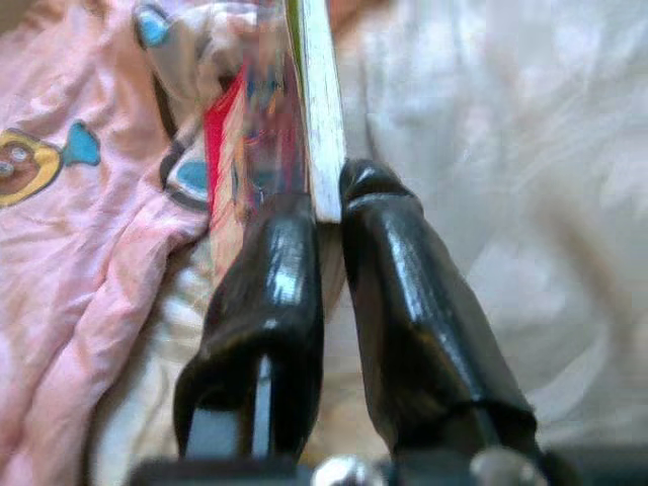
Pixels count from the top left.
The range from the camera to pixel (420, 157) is 225 millimetres.
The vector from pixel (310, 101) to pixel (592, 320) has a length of 138 millimetres.
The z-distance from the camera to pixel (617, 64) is 214 millimetres.
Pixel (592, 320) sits 156 millimetres from the camera.
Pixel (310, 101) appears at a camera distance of 108 millimetres.
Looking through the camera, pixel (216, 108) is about 279 millimetres away.
